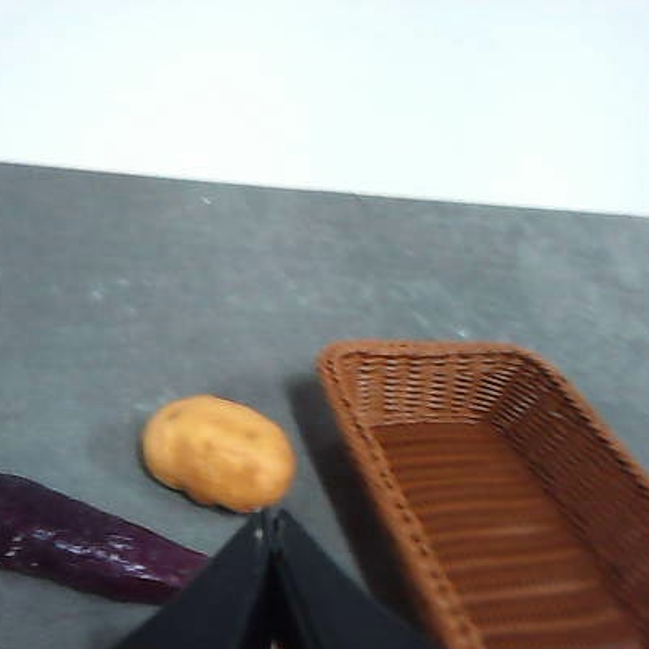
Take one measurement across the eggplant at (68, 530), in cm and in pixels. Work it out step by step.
Actual span ≈ 3.9 cm
Edge pixels: (49, 579), (79, 502)
Apparent span = √((79 - 49)² + (579 - 502)²) = 83 px
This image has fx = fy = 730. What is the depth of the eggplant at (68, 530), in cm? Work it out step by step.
Depth = focal length · actual span / apparent span = 730 · 3.9 / 83 = 34.3 cm
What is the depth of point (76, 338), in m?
0.531
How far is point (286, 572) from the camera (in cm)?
10.4
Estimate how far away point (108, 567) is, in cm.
36.2
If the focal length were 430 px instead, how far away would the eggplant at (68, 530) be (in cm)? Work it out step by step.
Depth = focal length · actual span / apparent span = 430 · 3.9 / 83 = 20.2 cm
